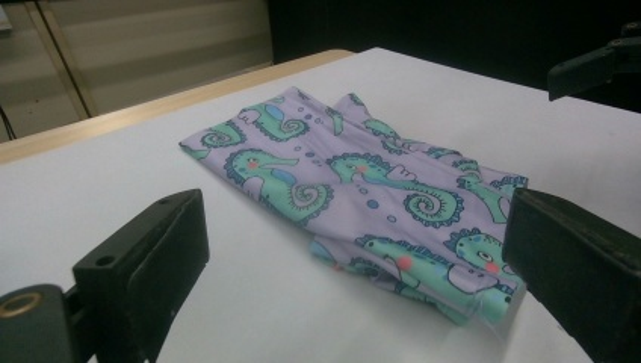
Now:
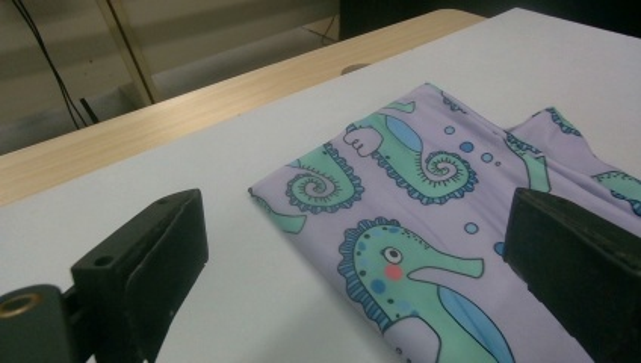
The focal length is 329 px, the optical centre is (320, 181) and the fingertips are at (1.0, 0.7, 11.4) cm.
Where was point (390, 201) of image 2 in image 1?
[259, 142]
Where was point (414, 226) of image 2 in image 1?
[269, 150]
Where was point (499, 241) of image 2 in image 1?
[310, 152]
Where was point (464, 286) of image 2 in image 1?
[286, 168]
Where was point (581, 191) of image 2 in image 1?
[354, 128]
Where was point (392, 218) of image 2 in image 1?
[259, 148]
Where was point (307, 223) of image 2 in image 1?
[211, 152]
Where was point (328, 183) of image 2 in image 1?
[226, 137]
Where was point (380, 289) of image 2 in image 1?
[242, 170]
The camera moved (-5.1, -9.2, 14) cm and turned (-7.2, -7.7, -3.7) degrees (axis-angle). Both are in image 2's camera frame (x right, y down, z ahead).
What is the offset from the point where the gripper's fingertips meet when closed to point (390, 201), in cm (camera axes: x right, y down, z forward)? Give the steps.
In image 1: (259, 142)
Lens distortion: small
With the camera's turn undone = (259, 142) rotated by (7.2, 7.7, 3.7) degrees = (307, 98)
Disparity in y = 98 - 201 = -103 px
Pixels from centre = 98 - 181 = -83 px
Depth = (focal length * move down - pixels from centre * move ahead) / disparity = (329 * (-9.2) - (-83) * 14) / (-103) = (-3026.8 - (-1162)) / (-103) = -1864.8 / (-103) = 18.1 cm
Right of the camera = (x - centre x) * depth / focal length = (390 - 320) * 18.1 / 329 = 3.9 cm
Down from the camera = (y - centre y) * depth / focal length = (201 - 181) * 18.1 / 329 = 1.1 cm
From the fingertips = (right, down, depth) - fingertips = (3.9, 1.1, 18.1) - (1.0, 0.7, 11.4) = (2.9, 0.4, 6.7) cm
Between the fingers? no
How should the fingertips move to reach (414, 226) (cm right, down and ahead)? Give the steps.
In image 1: (269, 150)
Lens distortion: small
With the camera's turn undone = (269, 150) rotated by (7.2, 7.7, 3.7) degrees = (317, 106)
Disparity in y = 106 - 226 = -120 px
Pixels from centre = 106 - 181 = -75 px
Depth = (focal length * move down - pixels from centre * move ahead) / disparity = (329 * (-9.2) - (-75) * 14) / (-120) = (-3026.8 - (-1050)) / (-120) = -1976.8 / (-120) = 16.5 cm
Right of the camera = (x - centre x) * depth / focal length = (414 - 320) * 16.5 / 329 = 4.7 cm
Down from the camera = (y - centre y) * depth / focal length = (226 - 181) * 16.5 / 329 = 2.3 cm
From the fingertips = (right, down, depth) - fingertips = (4.7, 2.3, 16.5) - (1.0, 0.7, 11.4) = (3.7, 1.6, 5.1) cm
Between the fingers? no
